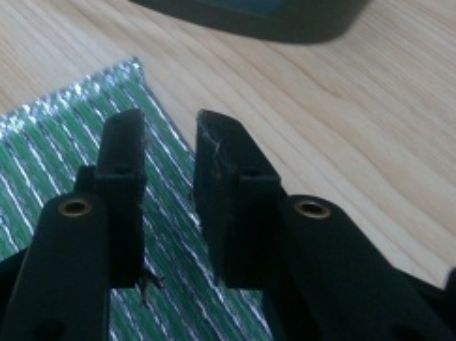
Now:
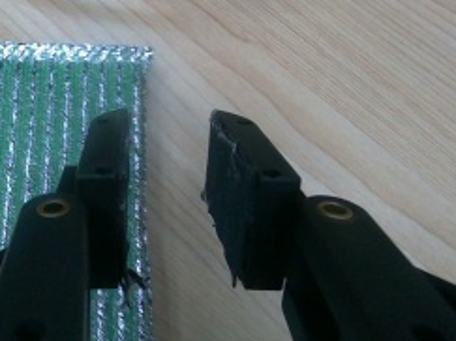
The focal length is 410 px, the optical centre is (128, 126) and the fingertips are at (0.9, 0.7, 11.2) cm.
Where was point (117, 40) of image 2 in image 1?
[206, 87]
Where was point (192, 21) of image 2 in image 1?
[281, 72]
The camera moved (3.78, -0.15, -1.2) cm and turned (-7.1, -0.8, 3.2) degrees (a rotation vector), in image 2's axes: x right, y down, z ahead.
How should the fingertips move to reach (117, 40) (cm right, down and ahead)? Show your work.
In image 1: (206, 87)
Lens distortion: small
Corrected for the turn = (206, 87) rotated by (7.1, 0.8, -3.2) degrees = (210, 30)
Parallax in x = 210 - 117 = 93 px
Pixels from centre = 210 - 128 = 82 px
Depth = (focal length × move right - pixels from centre × move ahead) / parallax = (410 × 3.78 - 82 × (-1.2)) / 93 = (1549.8 - (-98.4)) / 93 = 1648.2 / 93 = 17.7 cm
Right of the camera = (x - centre x) × depth / focal length = (117 - 128) × 17.7 / 410 = -0.5 cm
Down from the camera = (y - centre y) × depth / focal length = (40 - 126) × 17.7 / 410 = -3.7 cm
Offset = (right, down, depth) - fingertips = (-0.5, -3.7, 17.7) - (0.9, 0.7, 11.2) = (-1.4, -4.4, 6.5) cm
Between the fingers? no
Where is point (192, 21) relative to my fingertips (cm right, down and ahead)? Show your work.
In image 1: (281, 72)
Lens distortion: small
Corrected for the turn = (281, 72) rotated by (7.1, 0.8, -3.2) degrees = (287, 10)
Parallax in x = 287 - 192 = 95 px
Pixels from centre = 287 - 128 = 159 px
Depth = (focal length × move right - pixels from centre × move ahead) / parallax = (410 × 3.78 - 159 × (-1.2)) / 95 = (1549.8 - (-190.8)) / 95 = 1740.6 / 95 = 18.3 cm
Right of the camera = (x - centre x) × depth / focal length = (192 - 128) × 18.3 / 410 = 2.9 cm
Down from the camera = (y - centre y) × depth / focal length = (21 - 126) × 18.3 / 410 = -4.7 cm
Offset = (right, down, depth) - fingertips = (2.9, -4.7, 18.3) - (0.9, 0.7, 11.2) = (2.0, -5.4, 7.1) cm
Between the fingers? no
